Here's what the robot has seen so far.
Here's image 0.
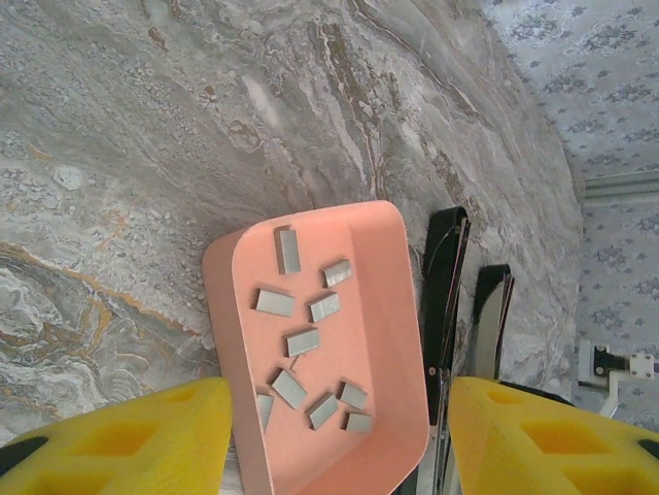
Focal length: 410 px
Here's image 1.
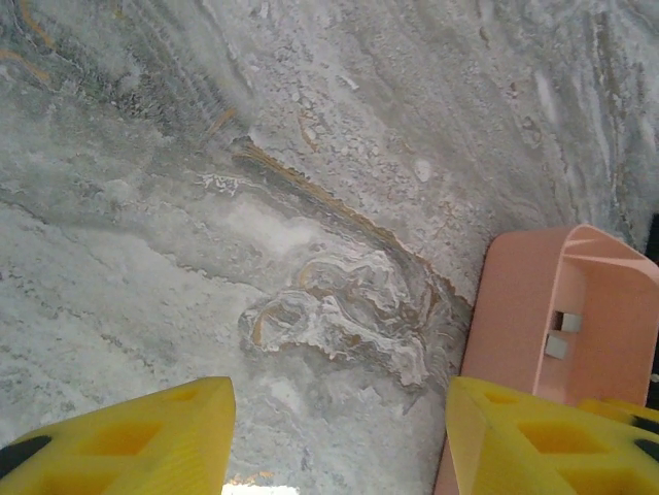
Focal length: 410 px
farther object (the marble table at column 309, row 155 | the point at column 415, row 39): the point at column 415, row 39
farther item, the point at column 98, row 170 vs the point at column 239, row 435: the point at column 239, row 435
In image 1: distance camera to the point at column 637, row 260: 235 mm
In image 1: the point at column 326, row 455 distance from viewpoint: 171 mm
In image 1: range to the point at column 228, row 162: 138 mm
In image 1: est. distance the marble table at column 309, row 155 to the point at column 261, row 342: 73 mm
